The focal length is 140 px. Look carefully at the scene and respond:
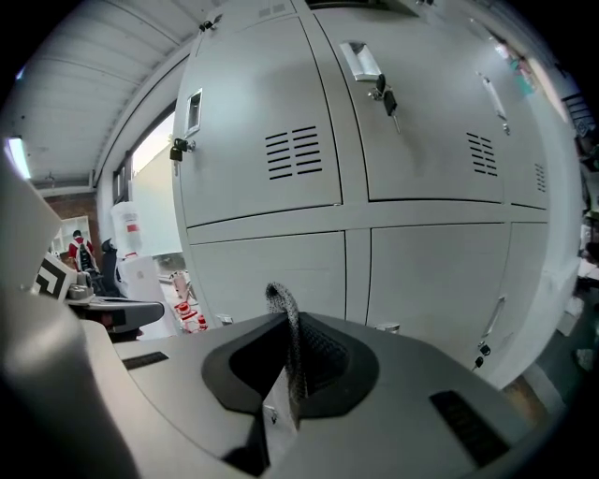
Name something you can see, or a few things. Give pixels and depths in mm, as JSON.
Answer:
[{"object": "grey cloth", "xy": [282, 302], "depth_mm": 109}, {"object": "locker doors", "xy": [272, 141], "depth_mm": 158}]

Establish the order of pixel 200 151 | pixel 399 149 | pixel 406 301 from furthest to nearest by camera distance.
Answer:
pixel 200 151
pixel 406 301
pixel 399 149

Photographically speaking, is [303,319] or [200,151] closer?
[303,319]

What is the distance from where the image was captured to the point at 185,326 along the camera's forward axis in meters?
0.594

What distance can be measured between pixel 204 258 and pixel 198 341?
0.658ft

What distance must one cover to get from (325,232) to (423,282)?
0.152m

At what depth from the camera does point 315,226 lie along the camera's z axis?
0.168 metres

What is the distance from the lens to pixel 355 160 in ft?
0.470

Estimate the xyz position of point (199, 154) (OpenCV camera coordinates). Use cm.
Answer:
(-16.1, -14.3, 18.4)

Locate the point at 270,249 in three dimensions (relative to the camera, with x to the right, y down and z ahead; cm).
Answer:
(-3.6, 1.0, 18.6)

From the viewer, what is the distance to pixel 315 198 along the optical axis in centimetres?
16.2

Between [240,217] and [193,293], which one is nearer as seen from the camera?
[240,217]

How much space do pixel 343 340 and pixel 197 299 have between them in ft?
0.995

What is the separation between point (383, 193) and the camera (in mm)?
144

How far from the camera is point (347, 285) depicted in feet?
0.568

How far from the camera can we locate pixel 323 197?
0.160 metres

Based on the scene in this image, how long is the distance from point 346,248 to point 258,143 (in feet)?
0.581

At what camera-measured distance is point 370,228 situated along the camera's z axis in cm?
15.5
